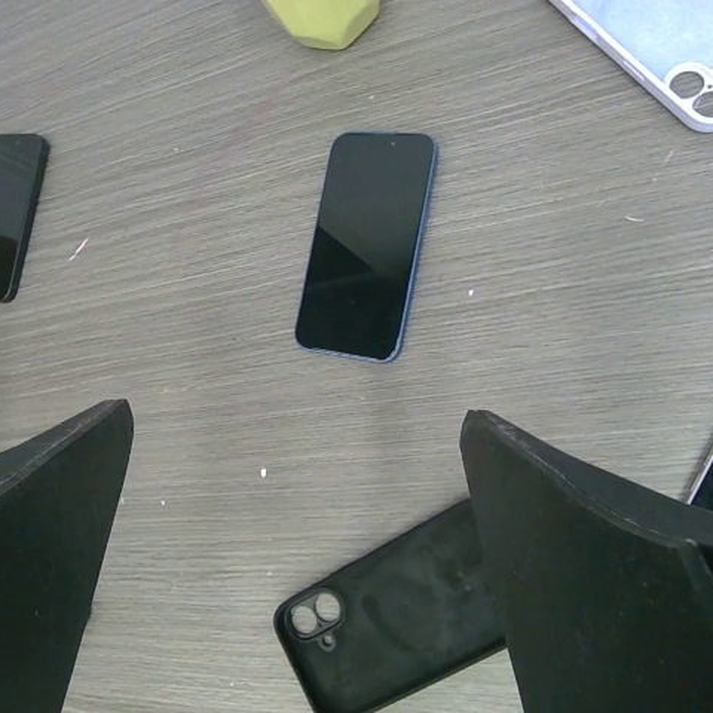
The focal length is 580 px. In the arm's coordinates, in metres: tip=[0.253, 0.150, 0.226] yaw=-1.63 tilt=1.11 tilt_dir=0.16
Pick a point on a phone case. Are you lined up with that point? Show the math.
Phone case: pixel (415, 617)
Going straight down, the gripper lands at: (442, 450)
Offset right in the image ≈ -0.019 m
Offset up in the image ≈ -0.093 m
Image right, in the arm's axes = (cos(yaw), sin(yaw)) = (cos(-1.63), sin(-1.63)) = (-0.059, -0.998)
Image up, in the arm's axes = (-sin(yaw), cos(yaw)) = (0.998, -0.059)
Move = offset right × image right + offset up × image up = -0.019 × (-0.059, -0.998) + (-0.093) × (0.998, -0.059) = (-0.092, 0.024) m
Goal = tip + move = (0.253, 0.150) + (-0.092, 0.024) = (0.161, 0.174) m
Distance to move = √((-0.092)² + 0.024²) = 0.095 m
Lined up (within 0.02 m)? 0.095 ≥ 0.02, so no
